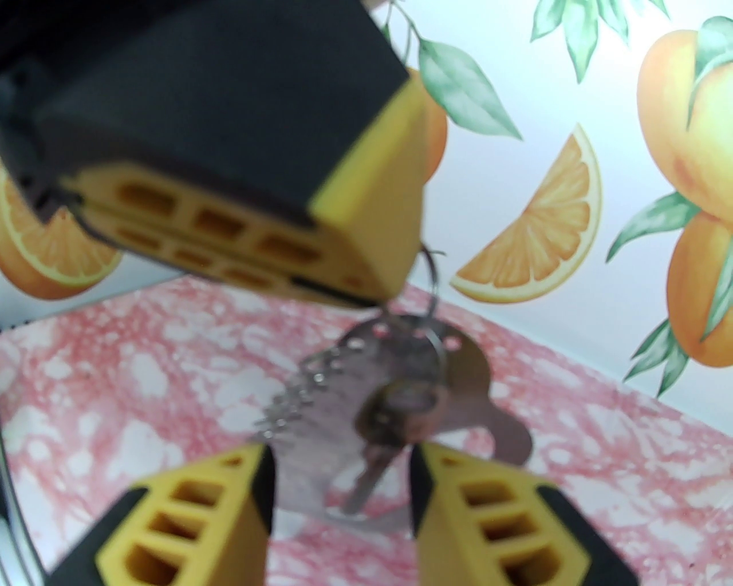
farther from viewpoint the point at (422, 464) vs the point at (540, 147) = point at (540, 147)
distance from camera to the point at (558, 76) (millimeters) = 460
depth to the point at (352, 556) (millimeters) = 237
